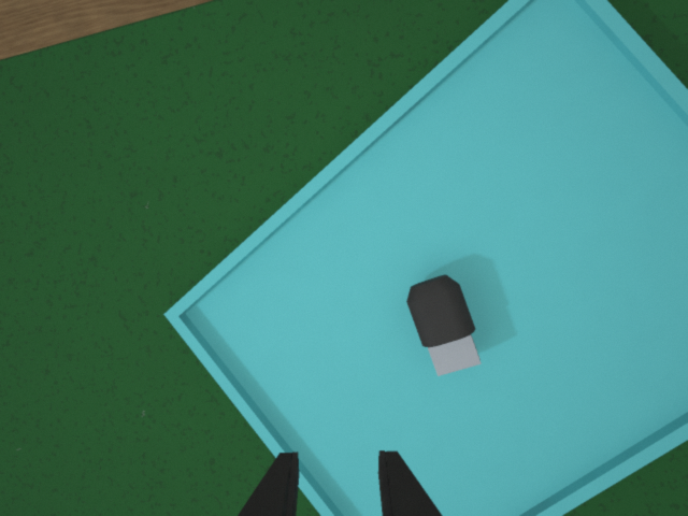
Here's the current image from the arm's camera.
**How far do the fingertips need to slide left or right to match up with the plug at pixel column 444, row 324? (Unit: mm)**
49 mm to the right or so.

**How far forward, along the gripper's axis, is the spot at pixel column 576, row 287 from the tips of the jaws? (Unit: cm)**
11.2 cm in the pointing direction.

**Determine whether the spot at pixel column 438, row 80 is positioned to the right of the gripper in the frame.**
yes

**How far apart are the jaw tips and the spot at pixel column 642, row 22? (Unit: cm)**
Something like 22.3 cm.

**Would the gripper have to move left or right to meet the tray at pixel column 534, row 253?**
Right, I think.

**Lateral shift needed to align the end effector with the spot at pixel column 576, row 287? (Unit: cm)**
Best guess: 11.1 cm to the right.

